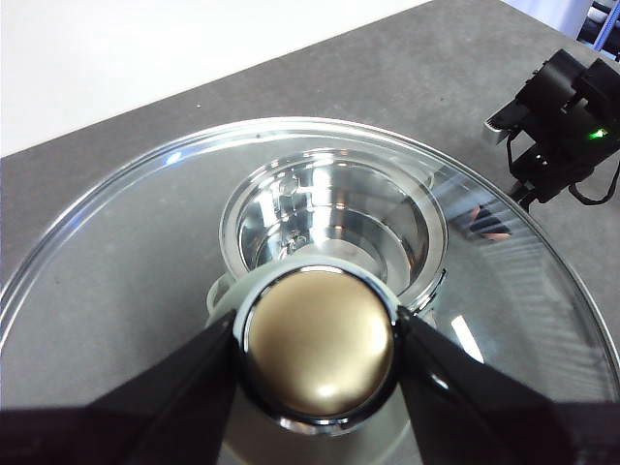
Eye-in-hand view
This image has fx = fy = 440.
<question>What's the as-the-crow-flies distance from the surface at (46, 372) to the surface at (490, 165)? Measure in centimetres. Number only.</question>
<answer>67.4</answer>
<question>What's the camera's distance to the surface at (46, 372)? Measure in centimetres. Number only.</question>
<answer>50.2</answer>
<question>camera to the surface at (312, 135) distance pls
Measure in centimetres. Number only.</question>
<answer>23.7</answer>
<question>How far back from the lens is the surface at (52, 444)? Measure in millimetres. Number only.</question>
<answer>52</answer>
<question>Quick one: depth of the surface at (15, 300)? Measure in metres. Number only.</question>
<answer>0.173</answer>
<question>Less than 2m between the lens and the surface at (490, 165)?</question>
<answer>yes</answer>
